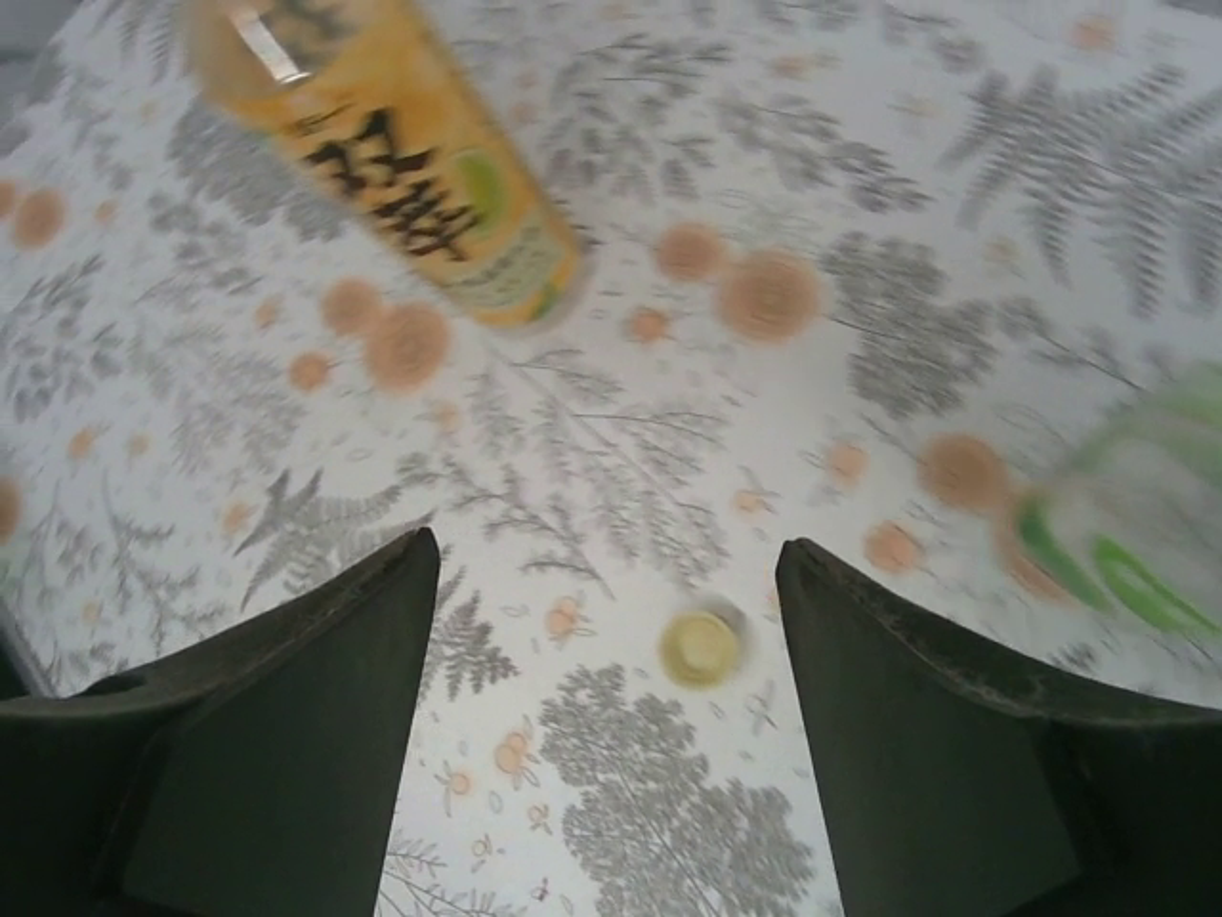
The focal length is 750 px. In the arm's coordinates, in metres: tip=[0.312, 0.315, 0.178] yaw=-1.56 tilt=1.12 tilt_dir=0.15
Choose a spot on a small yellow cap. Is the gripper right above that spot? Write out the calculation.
Small yellow cap: at (701, 644)
Spot straight below the gripper: (722, 595)
Gap right in the image ≈ -0.009 m
Gap up in the image ≈ -0.019 m
Image right, in the arm's axes = (cos(yaw), sin(yaw)) = (cos(-1.56), sin(-1.56)) = (0.011, -1.000)
Image up, in the arm's axes = (-sin(yaw), cos(yaw)) = (1.000, 0.011)
Move = gap right × image right + gap up × image up = -0.009 × (0.011, -1.000) + (-0.019) × (1.000, 0.011) = (-0.019, 0.009) m
New position = tip + move = (0.312, 0.315) + (-0.019, 0.009) = (0.293, 0.324) m
Length of the move = √((-0.019)² + 0.009²) = 0.021 m
Lined up (within 0.02 m)? 0.021 ≥ 0.02, so no
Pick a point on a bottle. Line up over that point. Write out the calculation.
Bottle: at (382, 153)
Spot straight below the gripper: (722, 595)
Gap right in the image ≈ -0.075 m
Gap up in the image ≈ 0.118 m
Image right, in the arm's axes = (cos(yaw), sin(yaw)) = (cos(-1.56), sin(-1.56)) = (0.011, -1.000)
Image up, in the arm's axes = (-sin(yaw), cos(yaw)) = (1.000, 0.011)
Move = gap right × image right + gap up × image up = -0.075 × (0.011, -1.000) + 0.118 × (1.000, 0.011) = (0.117, 0.076) m
New position = tip + move = (0.312, 0.315) + (0.117, 0.076) = (0.429, 0.391) m
Length of the move = √(0.117² + 0.076²) = 0.140 m
Lined up before the move (within 0.02 m)? 0.140 ≥ 0.02, so no
